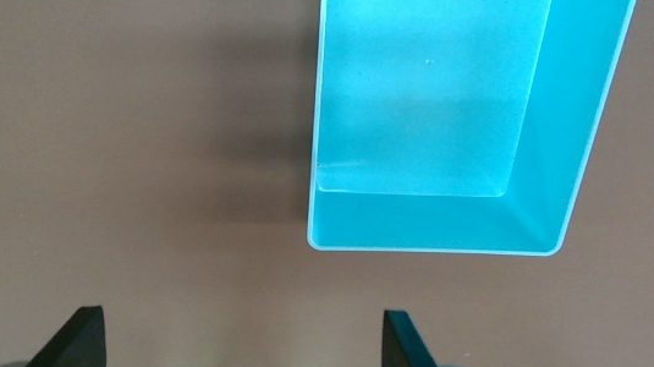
The side offset from the fingertips to the blue box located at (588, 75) works out to 28 cm to the right.
The along-axis distance from the fingertips to the blue box works out to 25 cm.
In the gripper's frame, the blue box's up/down displacement from the approach line is 10 cm up.
